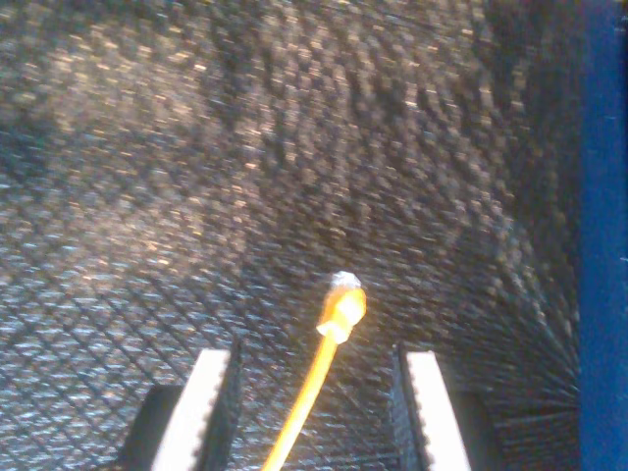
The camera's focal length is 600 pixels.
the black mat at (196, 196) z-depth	25.8 cm
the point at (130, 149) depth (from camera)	24.7 cm
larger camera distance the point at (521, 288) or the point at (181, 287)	the point at (521, 288)
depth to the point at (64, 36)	23.8 cm
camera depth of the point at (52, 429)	22.9 cm
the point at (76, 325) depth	23.6 cm
